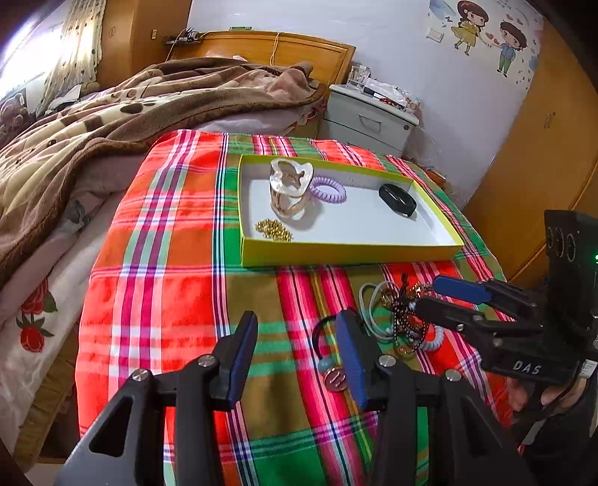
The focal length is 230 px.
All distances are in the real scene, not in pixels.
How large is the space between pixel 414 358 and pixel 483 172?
151.7 centimetres

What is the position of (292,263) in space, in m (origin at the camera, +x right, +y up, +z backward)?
(-0.002, -0.005, -0.200)

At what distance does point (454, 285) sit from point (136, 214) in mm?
323

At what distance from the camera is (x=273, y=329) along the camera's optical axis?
0.535ft

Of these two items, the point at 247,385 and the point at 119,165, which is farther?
the point at 119,165

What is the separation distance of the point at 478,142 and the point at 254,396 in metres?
1.598

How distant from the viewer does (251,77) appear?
0.825 m

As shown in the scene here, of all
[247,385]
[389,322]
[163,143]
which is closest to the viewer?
[247,385]

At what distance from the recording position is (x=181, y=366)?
0.127 meters

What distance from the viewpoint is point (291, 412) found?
126 millimetres

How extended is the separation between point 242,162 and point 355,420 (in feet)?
0.932

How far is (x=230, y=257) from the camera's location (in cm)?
19.5

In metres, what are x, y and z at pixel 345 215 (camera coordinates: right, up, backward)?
(0.060, 0.050, -0.269)

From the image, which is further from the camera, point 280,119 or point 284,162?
point 280,119

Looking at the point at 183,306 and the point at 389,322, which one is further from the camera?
the point at 389,322

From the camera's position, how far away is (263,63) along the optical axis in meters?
1.053

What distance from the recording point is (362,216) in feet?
0.909

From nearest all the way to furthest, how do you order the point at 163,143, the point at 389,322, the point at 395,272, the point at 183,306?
the point at 183,306, the point at 389,322, the point at 395,272, the point at 163,143

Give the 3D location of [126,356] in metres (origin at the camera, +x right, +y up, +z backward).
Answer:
(-0.118, -0.069, -0.116)

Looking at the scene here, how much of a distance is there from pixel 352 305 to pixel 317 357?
2.29 inches

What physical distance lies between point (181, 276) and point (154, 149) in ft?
0.877

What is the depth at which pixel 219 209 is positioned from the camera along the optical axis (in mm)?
232

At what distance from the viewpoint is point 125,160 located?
12.58 inches
